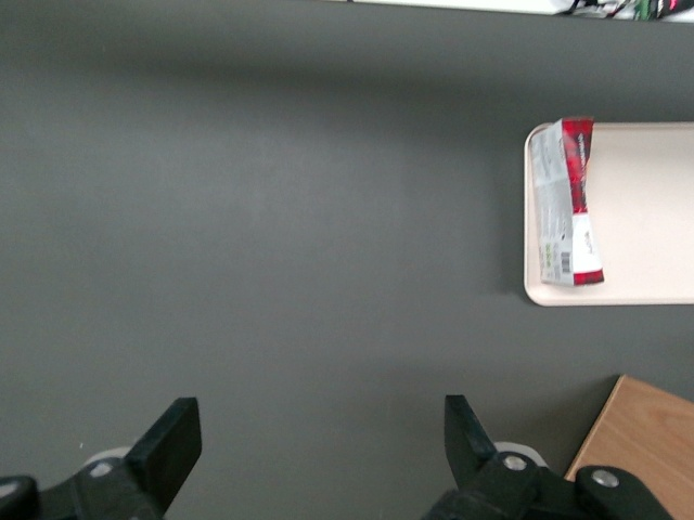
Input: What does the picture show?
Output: A red and white package rests on a pale pink tray on a grey surface, with black gripper fingers and a wooden object at the bottom edge.
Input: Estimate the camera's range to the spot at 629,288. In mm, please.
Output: 628
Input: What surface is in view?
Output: It is a plain, smooth grey surface.
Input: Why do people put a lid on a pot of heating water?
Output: A lid traps heat, so the water boils sooner.
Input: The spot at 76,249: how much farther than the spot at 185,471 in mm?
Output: 490
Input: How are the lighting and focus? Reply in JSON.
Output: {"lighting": "soft and fairly dim", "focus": "mostly clear"}
